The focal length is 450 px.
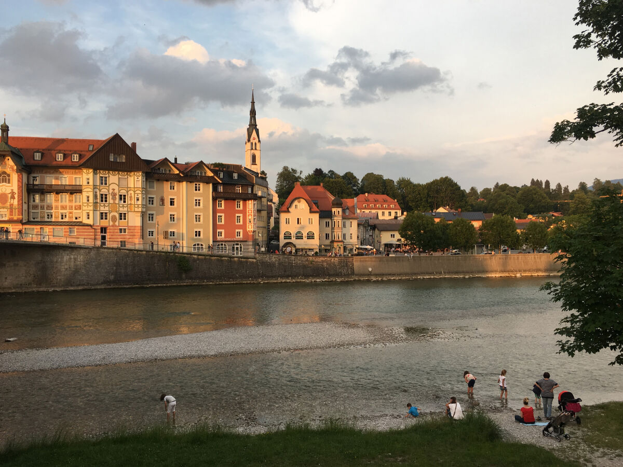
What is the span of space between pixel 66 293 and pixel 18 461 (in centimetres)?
4634

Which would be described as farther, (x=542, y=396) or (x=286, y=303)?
(x=286, y=303)

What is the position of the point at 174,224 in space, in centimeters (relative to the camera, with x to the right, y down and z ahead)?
(-2074, -137, 6869)

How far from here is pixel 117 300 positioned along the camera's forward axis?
48.7m

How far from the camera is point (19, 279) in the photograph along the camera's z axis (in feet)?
179

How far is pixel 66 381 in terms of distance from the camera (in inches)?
882

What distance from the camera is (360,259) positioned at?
2835 inches

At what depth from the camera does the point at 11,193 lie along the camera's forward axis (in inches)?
2335

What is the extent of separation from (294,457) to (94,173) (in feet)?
199

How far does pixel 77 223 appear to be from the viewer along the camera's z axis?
62375 millimetres

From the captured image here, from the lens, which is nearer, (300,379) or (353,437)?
(353,437)

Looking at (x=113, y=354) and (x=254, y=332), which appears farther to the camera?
(x=254, y=332)

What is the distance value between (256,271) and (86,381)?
43.4m

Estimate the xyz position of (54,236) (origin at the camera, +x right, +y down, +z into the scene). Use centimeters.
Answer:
(-3328, 37, 5884)

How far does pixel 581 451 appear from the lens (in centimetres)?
1339

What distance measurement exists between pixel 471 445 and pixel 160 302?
39.9 metres

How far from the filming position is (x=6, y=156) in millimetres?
58656

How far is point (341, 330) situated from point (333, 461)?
864 inches

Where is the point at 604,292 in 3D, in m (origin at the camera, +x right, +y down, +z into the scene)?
(8.63, 1.75, 13.41)

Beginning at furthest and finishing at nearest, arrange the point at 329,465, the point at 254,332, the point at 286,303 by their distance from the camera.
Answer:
the point at 286,303 > the point at 254,332 > the point at 329,465

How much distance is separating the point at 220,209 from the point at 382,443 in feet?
202

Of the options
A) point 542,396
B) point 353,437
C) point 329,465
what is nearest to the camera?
point 329,465

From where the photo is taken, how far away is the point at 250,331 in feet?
111
